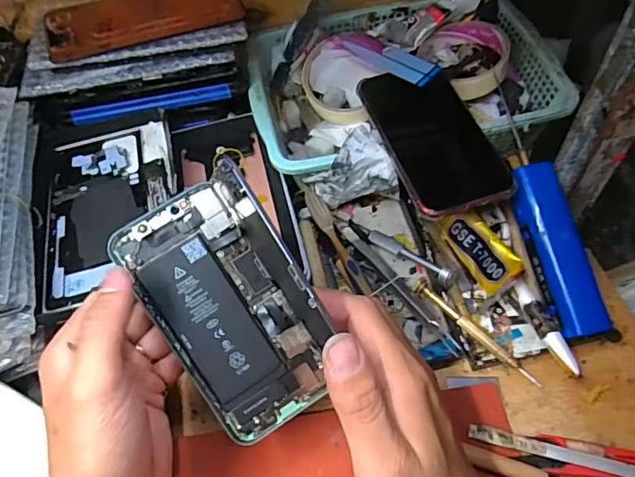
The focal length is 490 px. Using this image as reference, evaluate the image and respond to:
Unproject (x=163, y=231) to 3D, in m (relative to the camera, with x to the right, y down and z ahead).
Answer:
(-0.091, -0.004, 0.289)

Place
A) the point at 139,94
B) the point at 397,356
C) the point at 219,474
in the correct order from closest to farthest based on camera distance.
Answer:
the point at 397,356
the point at 219,474
the point at 139,94

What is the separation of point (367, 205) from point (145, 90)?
222mm

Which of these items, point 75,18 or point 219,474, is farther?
point 75,18

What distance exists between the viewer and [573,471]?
0.318 m

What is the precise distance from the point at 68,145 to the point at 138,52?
0.107m

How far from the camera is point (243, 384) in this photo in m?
0.298

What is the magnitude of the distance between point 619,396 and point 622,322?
0.058 m

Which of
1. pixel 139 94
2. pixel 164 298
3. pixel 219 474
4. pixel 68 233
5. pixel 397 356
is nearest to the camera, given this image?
pixel 397 356

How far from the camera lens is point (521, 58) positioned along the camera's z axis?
0.461 m

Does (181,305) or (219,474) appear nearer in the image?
(181,305)

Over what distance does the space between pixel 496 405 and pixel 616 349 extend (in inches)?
4.06

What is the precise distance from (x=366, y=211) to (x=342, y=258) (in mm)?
66

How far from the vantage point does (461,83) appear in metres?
0.450

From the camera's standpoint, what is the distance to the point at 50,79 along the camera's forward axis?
0.400 m

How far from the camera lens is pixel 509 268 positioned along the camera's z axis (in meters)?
0.368

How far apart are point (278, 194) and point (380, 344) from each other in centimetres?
19.7

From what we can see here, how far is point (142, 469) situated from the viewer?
0.243 m

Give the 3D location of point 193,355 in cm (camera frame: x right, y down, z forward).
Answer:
(-7.4, 7.0, 29.3)

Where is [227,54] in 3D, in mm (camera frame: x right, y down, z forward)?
(-76, -155, 410)

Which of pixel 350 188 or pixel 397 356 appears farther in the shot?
pixel 350 188

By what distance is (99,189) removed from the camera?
399 mm

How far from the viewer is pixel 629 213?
0.619 metres
